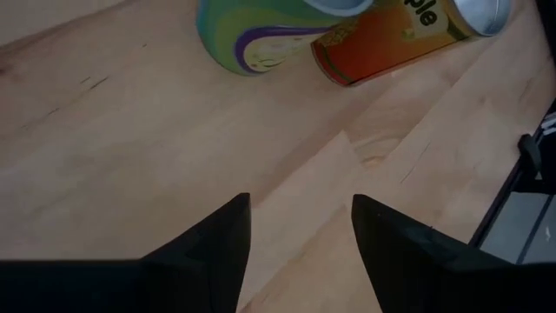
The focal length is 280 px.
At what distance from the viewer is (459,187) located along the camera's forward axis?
11.80 inches

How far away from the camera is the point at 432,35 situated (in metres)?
0.145

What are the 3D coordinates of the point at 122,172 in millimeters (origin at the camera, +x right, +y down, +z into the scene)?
(-83, 7, 146)

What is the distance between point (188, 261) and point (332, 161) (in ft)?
0.557

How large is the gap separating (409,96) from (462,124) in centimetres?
9.2

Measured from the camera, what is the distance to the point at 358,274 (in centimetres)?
22.5

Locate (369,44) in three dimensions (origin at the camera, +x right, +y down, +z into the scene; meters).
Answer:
(0.055, -0.070, 0.172)

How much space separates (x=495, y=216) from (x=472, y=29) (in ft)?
0.954

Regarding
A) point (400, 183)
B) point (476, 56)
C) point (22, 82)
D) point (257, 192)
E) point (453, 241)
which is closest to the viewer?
point (453, 241)

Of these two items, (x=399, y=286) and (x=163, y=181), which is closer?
(x=399, y=286)

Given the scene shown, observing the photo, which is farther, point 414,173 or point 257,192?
point 414,173

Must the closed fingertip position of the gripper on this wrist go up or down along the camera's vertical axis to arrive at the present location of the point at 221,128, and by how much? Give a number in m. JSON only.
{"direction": "up", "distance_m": 0.038}

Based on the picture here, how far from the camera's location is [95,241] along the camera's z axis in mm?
140

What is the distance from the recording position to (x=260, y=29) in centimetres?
12.9

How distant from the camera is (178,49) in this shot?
16.3 cm

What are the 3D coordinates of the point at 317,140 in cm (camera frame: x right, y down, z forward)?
(2.8, -1.4, 21.0)

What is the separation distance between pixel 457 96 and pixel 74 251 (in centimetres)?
35.8

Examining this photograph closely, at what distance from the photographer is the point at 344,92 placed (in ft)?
0.736

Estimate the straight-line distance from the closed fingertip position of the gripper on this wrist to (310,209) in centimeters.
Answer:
9.7

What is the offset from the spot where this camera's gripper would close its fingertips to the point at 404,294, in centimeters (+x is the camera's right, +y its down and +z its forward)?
(2.2, 1.6, -3.8)

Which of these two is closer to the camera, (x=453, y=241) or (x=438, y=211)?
(x=453, y=241)

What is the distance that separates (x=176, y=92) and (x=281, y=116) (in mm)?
69

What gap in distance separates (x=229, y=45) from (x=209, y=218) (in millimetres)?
105

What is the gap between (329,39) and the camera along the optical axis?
0.194 meters

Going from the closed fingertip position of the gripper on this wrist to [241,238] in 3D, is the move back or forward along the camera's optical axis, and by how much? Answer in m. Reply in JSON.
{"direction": "back", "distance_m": 0.023}

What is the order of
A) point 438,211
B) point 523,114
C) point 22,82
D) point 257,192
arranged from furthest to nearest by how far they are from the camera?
point 523,114, point 438,211, point 257,192, point 22,82

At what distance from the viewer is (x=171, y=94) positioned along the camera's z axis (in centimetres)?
16.0
